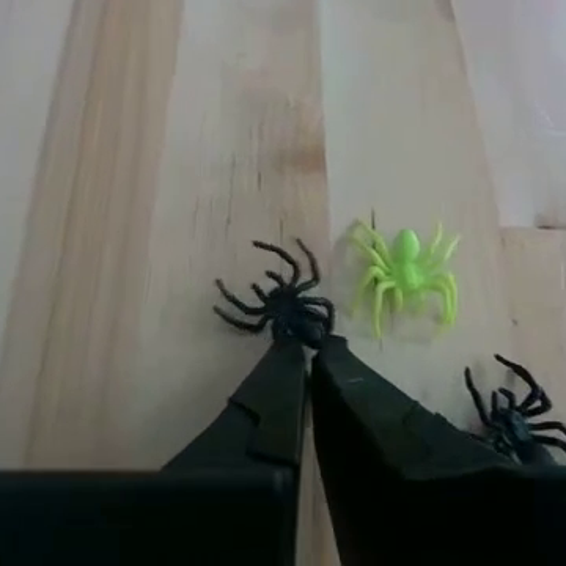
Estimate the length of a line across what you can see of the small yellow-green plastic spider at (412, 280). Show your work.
Physical size ≈ 2.2 cm
Endpoints: (362, 279), (455, 281)
Apparent size = √((455 − 362)² + (281 − 279)²) = 93 px
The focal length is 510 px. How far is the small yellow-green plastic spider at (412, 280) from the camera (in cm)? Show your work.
Distance from the camera = focal length × physical size ÷ apparent size = 510 × 2.2 ÷ 93 = 12.1 cm
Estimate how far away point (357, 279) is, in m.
0.122
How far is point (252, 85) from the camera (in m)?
0.147
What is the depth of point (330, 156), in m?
0.138
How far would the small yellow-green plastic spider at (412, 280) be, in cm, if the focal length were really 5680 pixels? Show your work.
Distance from the camera = focal length × physical size ÷ apparent size = 5680 × 2.2 ÷ 93 = 134.4 cm
